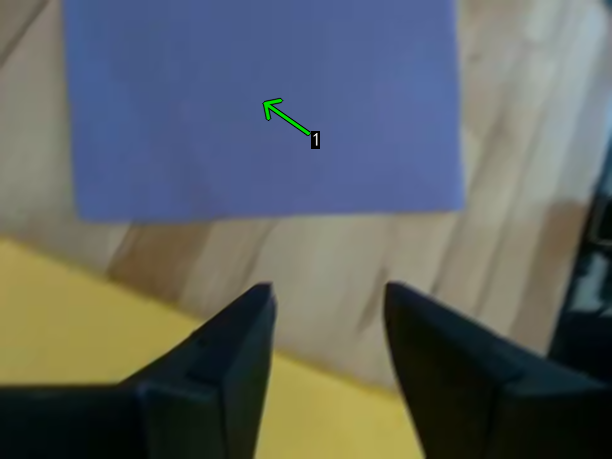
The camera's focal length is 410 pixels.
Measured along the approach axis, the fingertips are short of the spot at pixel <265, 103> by 12.0cm.
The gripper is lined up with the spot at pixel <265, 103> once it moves 2.5cm to the left and 4.6cm up.
